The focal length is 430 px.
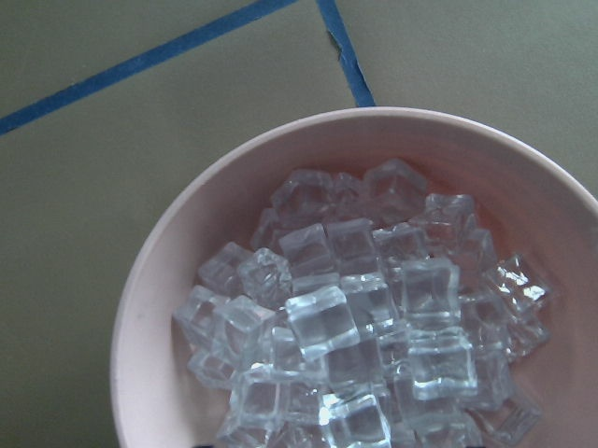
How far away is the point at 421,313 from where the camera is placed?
187mm

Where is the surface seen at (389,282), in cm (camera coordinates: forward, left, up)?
(19.5, -4.0, -2.7)

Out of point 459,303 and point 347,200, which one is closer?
point 459,303

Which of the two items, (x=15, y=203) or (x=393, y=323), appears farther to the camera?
(x=15, y=203)

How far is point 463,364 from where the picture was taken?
17.4cm

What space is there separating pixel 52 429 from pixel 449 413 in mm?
245

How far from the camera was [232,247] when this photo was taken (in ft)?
0.718

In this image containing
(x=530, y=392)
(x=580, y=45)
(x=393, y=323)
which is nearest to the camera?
(x=393, y=323)

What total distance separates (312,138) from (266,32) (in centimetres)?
12.4

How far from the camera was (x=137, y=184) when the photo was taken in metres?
0.270

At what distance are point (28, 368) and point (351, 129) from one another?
0.850ft

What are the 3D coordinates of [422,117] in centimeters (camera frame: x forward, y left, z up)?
(15.4, -4.4, 3.8)

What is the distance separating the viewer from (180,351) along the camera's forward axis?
21.0 centimetres

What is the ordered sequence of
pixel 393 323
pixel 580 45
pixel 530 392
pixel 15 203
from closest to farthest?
1. pixel 393 323
2. pixel 530 392
3. pixel 580 45
4. pixel 15 203

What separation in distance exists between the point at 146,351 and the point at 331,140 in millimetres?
119

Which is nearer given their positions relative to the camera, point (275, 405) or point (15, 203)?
point (275, 405)

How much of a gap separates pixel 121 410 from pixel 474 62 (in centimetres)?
25.1

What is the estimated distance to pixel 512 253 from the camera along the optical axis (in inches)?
8.18

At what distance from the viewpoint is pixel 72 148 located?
0.274 metres

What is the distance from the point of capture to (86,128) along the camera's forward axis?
0.273m

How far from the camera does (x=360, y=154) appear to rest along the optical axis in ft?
0.646

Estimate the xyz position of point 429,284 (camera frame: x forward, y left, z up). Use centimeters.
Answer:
(18.8, -5.6, -2.7)

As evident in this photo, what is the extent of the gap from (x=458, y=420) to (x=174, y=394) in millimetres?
131
